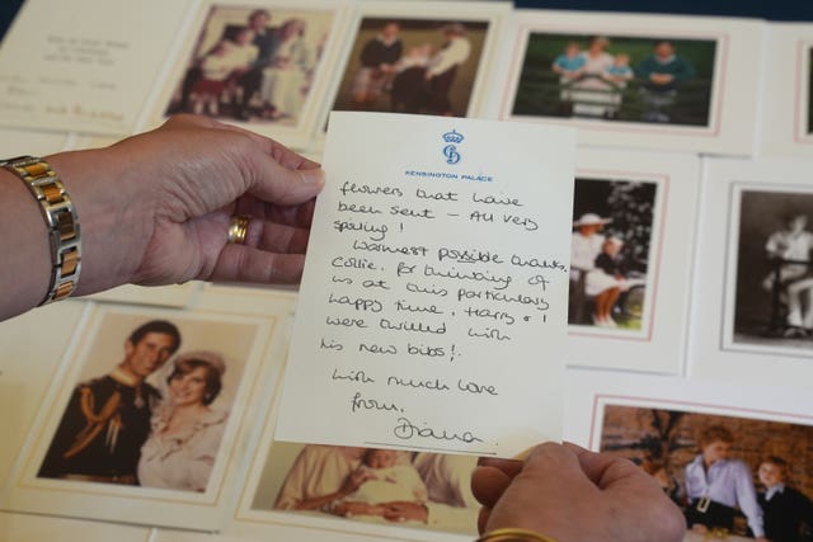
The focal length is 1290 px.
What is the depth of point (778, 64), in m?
0.823
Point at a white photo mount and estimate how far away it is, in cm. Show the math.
Location: (649, 28)
Opposite edges: (502, 56), (756, 92)
Size in the image = √((756 − 502)² + (92 − 56)²) = 257 px
True size ≈ 16.4 cm
Distance from the camera = focal length × true size / size in the image = 1290 × 16.4 / 257 = 82.3 cm
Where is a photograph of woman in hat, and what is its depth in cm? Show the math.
Location: (610, 251)
Opposite edges: (604, 326), (616, 180)
Size in the image = √((616 − 604)² + (326 − 180)²) = 146 px
True size ≈ 8.7 cm
Distance from the camera = focal length × true size / size in the image = 1290 × 8.7 / 146 = 76.9 cm
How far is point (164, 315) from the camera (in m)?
0.776
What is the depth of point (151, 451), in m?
0.727
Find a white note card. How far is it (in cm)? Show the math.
Location: (433, 287)
Opposite edges: (398, 447), (471, 119)
Size in the image = √((471 − 398)² + (447 − 119)²) = 336 px
True size ≈ 16.6 cm
Distance from the camera = focal length × true size / size in the image = 1290 × 16.6 / 336 = 63.7 cm
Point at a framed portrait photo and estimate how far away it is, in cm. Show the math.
Location: (635, 79)
Opposite edges: (501, 64), (755, 89)
Size in the image = √((755 − 501)² + (89 − 64)²) = 255 px
True size ≈ 16.5 cm
Distance from the camera = focal length × true size / size in the image = 1290 × 16.5 / 255 = 83.5 cm
